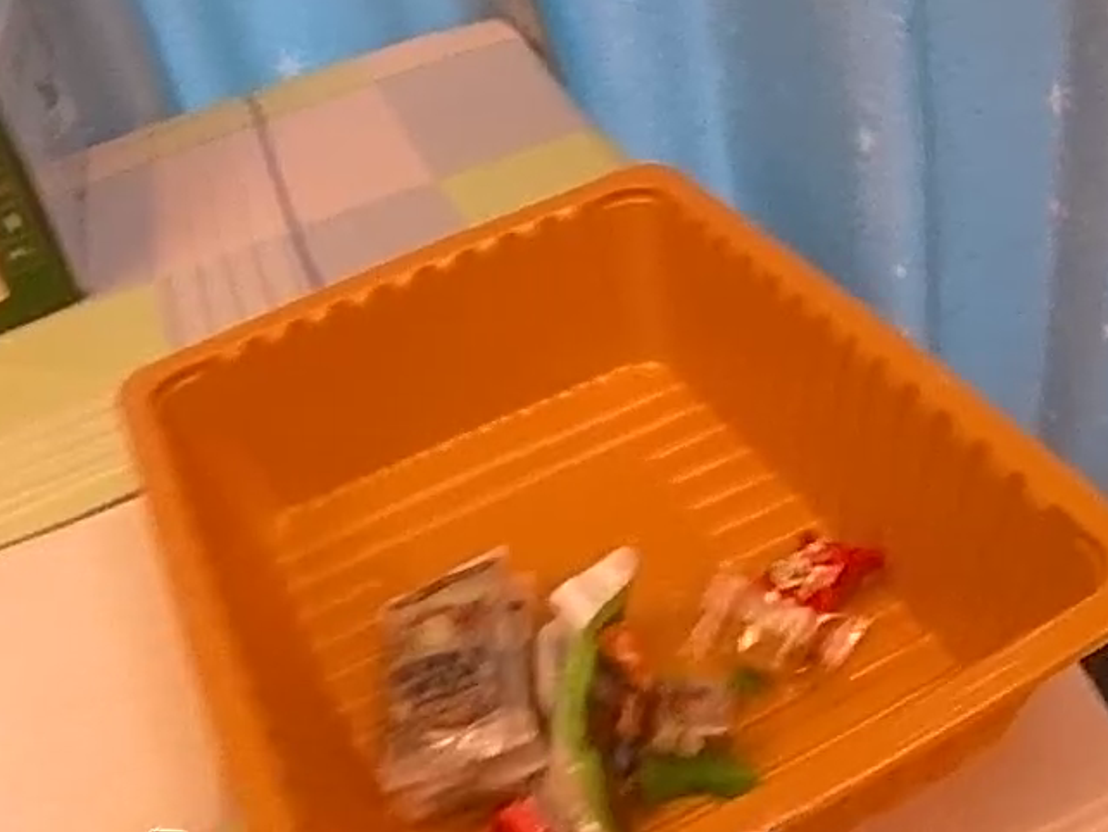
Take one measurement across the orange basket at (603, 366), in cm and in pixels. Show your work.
Actual span ≈ 21.2 cm
Edges: (216, 723), (973, 394)
Span in pixels = √((973 - 216)² + (723 - 394)²) = 825 px
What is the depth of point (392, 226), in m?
0.610
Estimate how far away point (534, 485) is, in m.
0.447
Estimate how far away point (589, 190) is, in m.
0.460
